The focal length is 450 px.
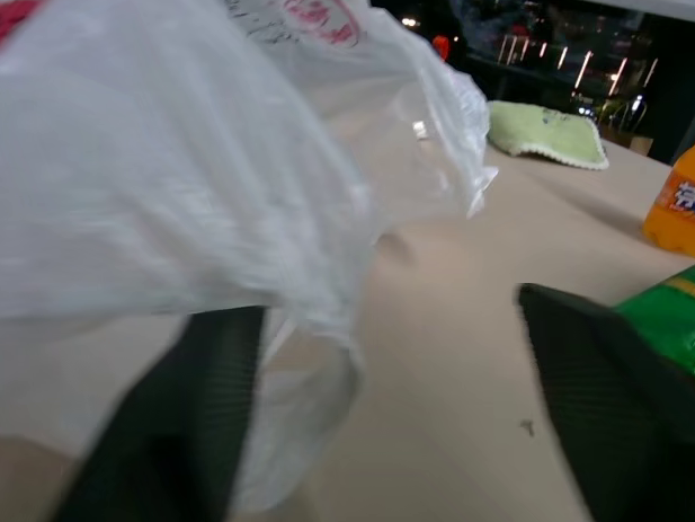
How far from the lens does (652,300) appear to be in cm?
25.0

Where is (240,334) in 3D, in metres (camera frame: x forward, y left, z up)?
(0.072, 0.018, -0.012)

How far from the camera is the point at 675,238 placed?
38.8 centimetres

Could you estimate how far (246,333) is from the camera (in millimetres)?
72

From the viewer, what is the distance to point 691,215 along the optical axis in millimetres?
375

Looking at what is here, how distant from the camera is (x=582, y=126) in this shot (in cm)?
64.8

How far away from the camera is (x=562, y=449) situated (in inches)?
3.11

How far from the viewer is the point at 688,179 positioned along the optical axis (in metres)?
0.372

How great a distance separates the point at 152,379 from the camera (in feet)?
0.212

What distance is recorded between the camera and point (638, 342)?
0.069 metres
